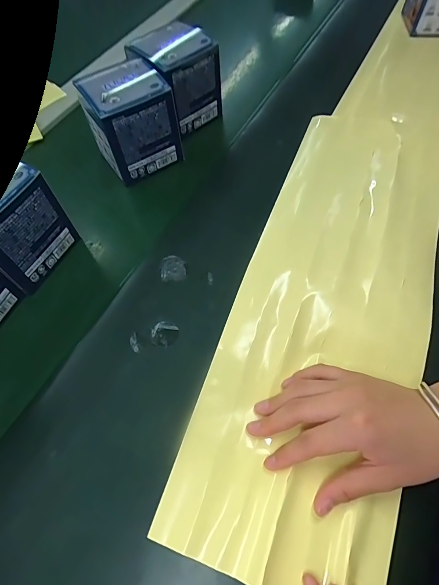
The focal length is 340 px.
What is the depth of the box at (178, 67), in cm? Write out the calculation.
Edge pixels: (157, 29), (220, 117)
True size ≈ 13.2 cm
Apparent size = √((220 - 157)² + (117 - 29)²) = 108 px
Depth = focal length × true size / apparent size = 340 × 13.2 / 108 = 41.6 cm
